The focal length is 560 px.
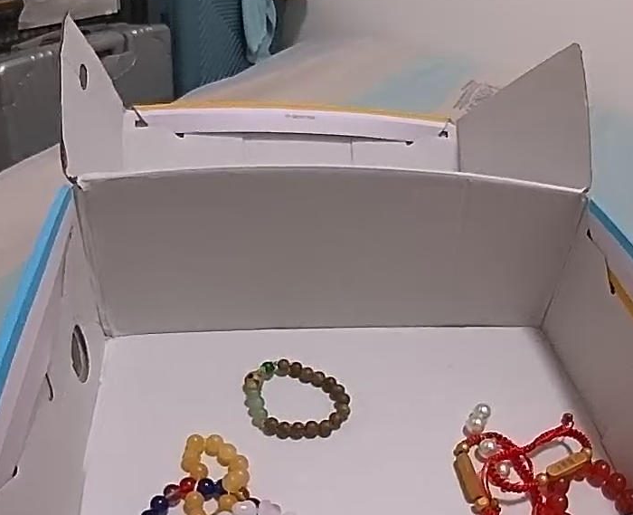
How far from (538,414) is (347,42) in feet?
3.951

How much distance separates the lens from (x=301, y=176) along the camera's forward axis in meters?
0.324

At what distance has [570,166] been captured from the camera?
379mm

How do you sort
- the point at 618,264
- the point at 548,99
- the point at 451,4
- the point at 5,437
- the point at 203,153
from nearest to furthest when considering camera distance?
the point at 5,437
the point at 618,264
the point at 548,99
the point at 203,153
the point at 451,4

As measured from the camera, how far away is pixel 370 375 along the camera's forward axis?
1.150 feet

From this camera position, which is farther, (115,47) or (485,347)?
(115,47)

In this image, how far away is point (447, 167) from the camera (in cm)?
58.2

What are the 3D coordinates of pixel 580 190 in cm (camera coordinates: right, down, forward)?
(18.0, -5.4, 35.4)

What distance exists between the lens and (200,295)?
14.03 inches

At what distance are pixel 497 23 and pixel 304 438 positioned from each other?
1.276 m

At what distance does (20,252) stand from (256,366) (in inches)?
9.46

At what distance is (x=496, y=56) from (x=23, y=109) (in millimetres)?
1074

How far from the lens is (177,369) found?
1.118 ft

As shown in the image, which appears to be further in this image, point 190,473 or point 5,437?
point 190,473

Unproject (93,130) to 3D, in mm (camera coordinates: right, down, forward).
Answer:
(-158, -100, 380)

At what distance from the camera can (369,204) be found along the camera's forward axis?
0.340 m

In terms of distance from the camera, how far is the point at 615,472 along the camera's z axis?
0.986 ft
